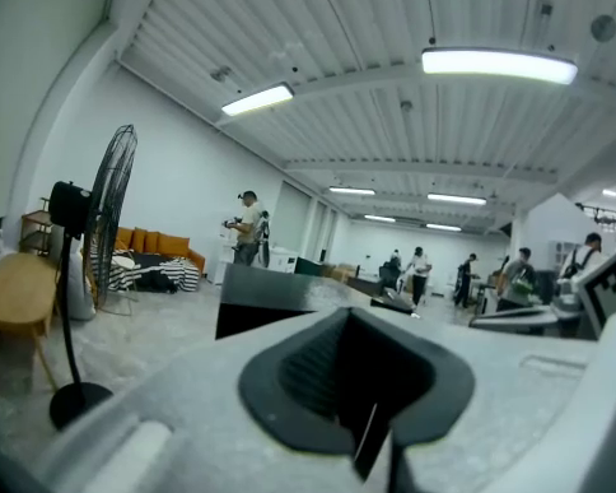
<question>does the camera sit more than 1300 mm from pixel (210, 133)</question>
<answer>yes</answer>
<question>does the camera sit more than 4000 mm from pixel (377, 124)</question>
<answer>no</answer>
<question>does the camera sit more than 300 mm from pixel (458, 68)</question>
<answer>yes</answer>
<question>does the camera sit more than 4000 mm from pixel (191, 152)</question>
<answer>no</answer>
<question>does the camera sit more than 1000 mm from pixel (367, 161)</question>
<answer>yes</answer>
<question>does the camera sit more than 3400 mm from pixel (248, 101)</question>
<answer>no</answer>
